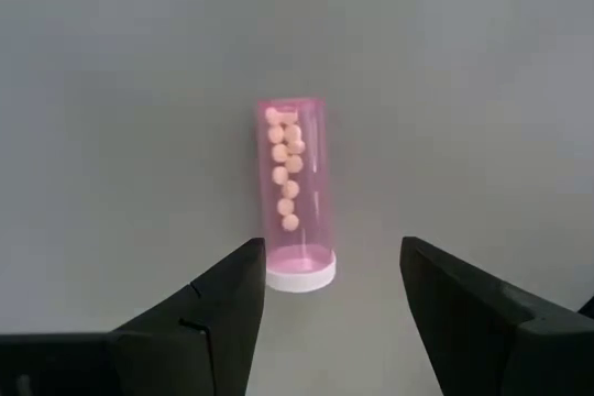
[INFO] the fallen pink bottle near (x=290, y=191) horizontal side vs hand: left
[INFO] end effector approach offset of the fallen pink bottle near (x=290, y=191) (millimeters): 18
